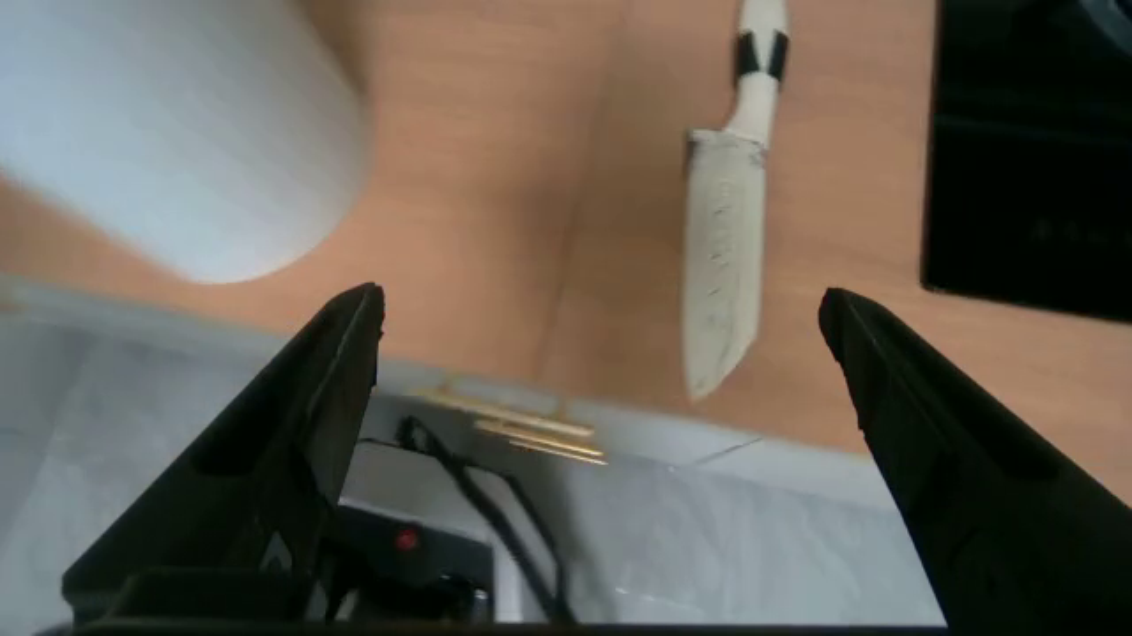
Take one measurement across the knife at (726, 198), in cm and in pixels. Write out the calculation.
Actual span ≈ 4.7 cm
Edges: (687, 194), (764, 202)
Span in pixels = sqrt((764 - 687)^2 + (202 - 194)^2) = 77 px
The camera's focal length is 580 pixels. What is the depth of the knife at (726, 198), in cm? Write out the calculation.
Depth = focal length * actual span / span in pixels = 580 * 4.7 / 77 = 35.4 cm
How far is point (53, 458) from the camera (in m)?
1.220
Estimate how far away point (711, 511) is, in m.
1.029
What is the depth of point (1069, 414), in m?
0.317
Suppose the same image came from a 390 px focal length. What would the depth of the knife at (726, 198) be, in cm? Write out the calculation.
Depth = focal length * actual span / span in pixels = 390 * 4.7 / 77 = 23.8 cm
